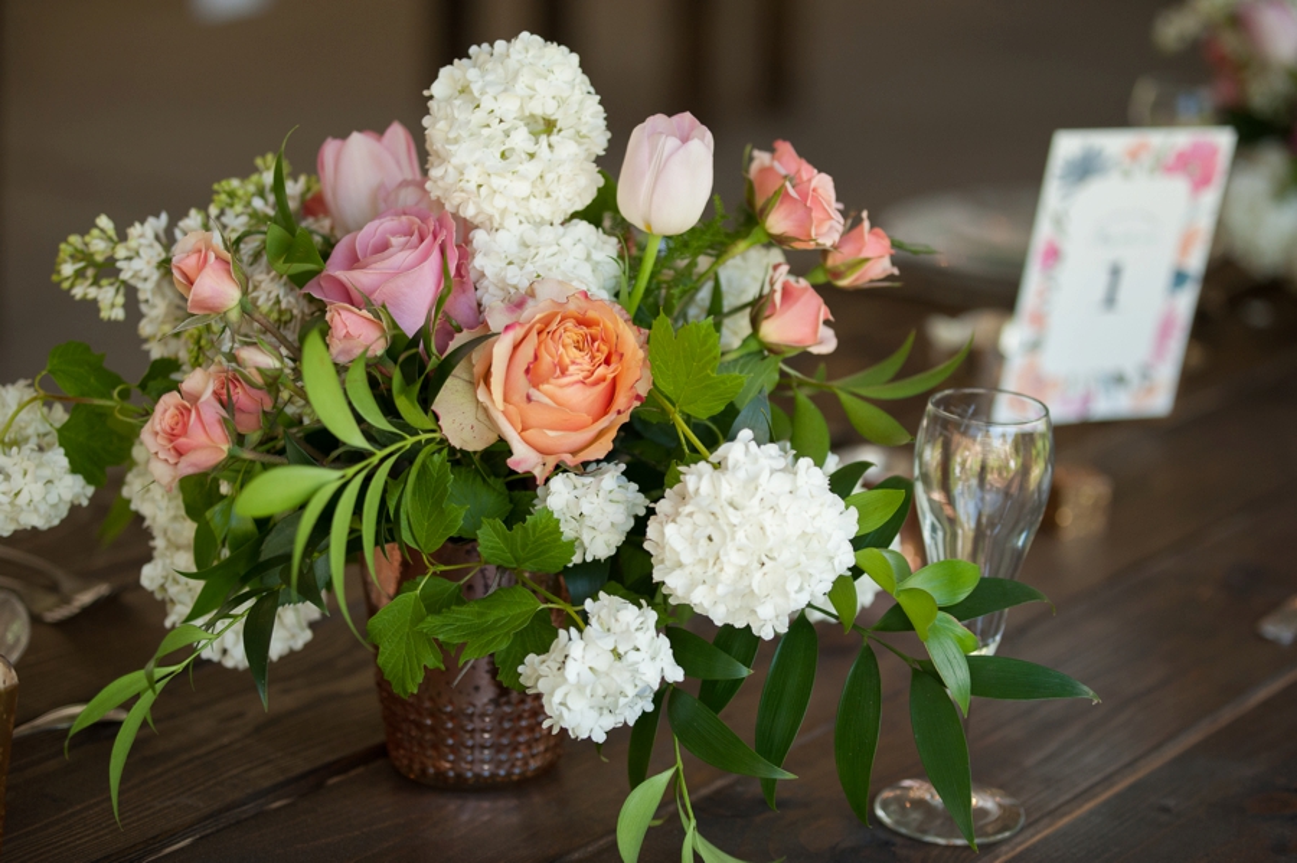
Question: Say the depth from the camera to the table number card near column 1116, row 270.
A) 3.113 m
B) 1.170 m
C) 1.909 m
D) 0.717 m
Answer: B) 1.170 m

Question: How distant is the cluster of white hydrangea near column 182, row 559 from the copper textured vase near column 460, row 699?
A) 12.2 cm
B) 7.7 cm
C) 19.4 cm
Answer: A) 12.2 cm

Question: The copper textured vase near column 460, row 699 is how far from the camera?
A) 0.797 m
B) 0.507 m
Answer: A) 0.797 m

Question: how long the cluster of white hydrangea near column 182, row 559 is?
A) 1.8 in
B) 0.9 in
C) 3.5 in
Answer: C) 3.5 in

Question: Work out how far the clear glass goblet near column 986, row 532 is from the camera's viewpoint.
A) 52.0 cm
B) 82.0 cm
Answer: B) 82.0 cm

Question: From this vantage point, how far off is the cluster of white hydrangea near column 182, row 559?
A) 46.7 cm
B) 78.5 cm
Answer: B) 78.5 cm

